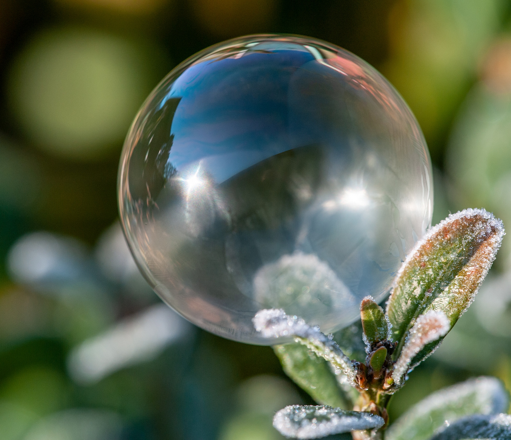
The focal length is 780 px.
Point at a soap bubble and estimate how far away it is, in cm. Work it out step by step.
Location: (272, 183)
Endpoints: (123, 227), (422, 142)
Size in pixels = √((422 - 123)² + (227 - 142)²) = 311 px
Real size ≈ 3.5 cm
Depth = focal length × real size / size in pixels = 780 × 3.5 / 311 = 8.8 cm
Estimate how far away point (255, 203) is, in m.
0.088
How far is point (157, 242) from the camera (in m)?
0.088
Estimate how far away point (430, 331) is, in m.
0.070
